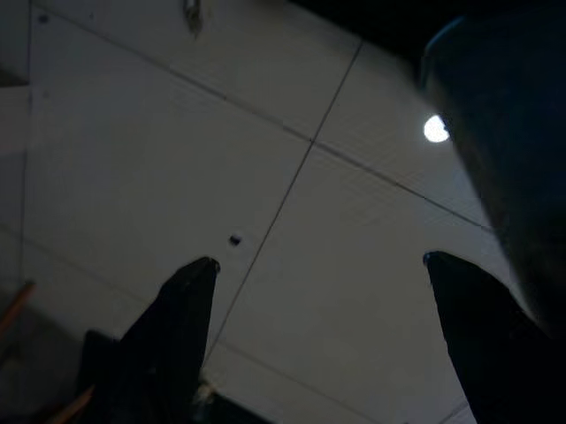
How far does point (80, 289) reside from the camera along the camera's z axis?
94.8cm

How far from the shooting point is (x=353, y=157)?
680 millimetres

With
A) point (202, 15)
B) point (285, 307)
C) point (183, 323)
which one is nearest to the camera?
point (183, 323)

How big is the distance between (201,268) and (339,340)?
0.828 m

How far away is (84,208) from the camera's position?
855 millimetres

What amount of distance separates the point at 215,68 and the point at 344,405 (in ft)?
2.793

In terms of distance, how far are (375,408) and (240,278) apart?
0.478m

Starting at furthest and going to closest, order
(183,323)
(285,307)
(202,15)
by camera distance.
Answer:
(285,307)
(202,15)
(183,323)

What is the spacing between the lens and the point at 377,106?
0.629m

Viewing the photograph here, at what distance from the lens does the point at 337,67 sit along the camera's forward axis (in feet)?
2.032

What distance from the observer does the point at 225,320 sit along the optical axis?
0.897 metres

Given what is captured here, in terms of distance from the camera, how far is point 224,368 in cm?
96.5

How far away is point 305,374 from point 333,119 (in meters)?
0.640

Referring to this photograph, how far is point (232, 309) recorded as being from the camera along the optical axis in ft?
2.887

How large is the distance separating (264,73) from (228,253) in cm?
39.9

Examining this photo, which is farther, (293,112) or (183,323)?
(293,112)

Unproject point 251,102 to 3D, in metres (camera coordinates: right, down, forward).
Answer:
(-0.065, -0.205, 0.676)

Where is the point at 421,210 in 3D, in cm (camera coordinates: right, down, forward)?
(25.7, -0.1, 68.4)

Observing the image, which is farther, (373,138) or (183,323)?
(373,138)

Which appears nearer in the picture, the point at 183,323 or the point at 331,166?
the point at 183,323

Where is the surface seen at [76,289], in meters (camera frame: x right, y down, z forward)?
(-0.556, 0.207, 0.951)

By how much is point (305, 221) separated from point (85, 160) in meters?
0.524

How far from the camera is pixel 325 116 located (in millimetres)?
658
